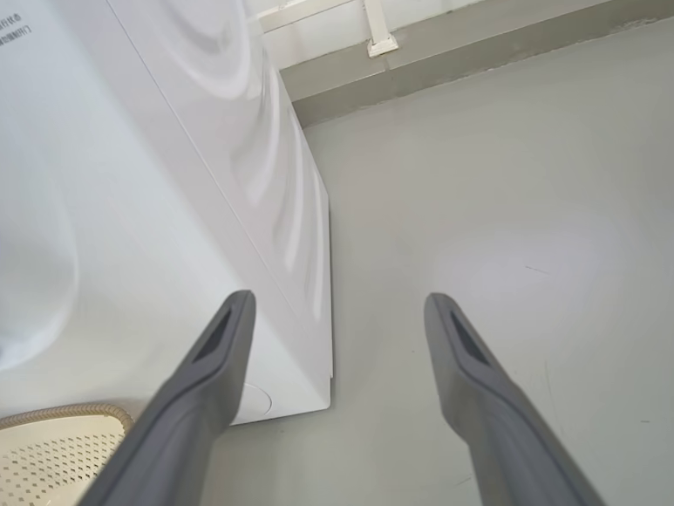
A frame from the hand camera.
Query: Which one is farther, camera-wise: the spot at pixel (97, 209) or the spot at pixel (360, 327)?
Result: spot at pixel (360, 327)
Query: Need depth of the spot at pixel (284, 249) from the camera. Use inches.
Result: 16.8
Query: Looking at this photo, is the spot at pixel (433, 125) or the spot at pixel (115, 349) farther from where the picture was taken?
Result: spot at pixel (433, 125)
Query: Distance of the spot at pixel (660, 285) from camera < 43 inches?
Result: yes
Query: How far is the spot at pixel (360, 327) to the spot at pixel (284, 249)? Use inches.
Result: 6.6
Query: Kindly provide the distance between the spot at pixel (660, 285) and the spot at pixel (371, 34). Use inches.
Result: 28.8
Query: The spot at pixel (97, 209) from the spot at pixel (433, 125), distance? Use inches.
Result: 26.1
